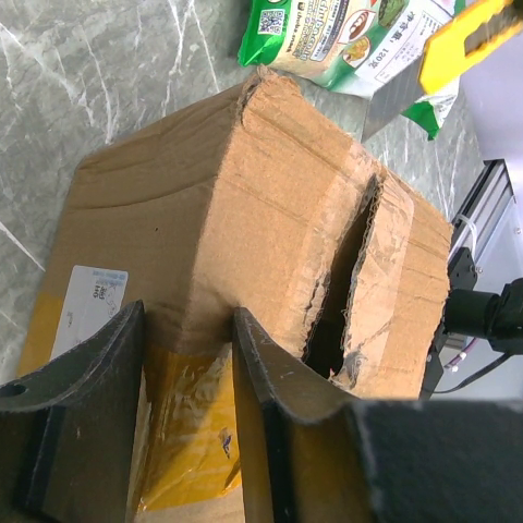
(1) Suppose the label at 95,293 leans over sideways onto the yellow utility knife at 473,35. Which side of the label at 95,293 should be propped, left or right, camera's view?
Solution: right
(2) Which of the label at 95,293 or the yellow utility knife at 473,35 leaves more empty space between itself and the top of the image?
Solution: the label
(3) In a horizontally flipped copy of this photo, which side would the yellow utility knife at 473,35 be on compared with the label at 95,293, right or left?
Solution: left
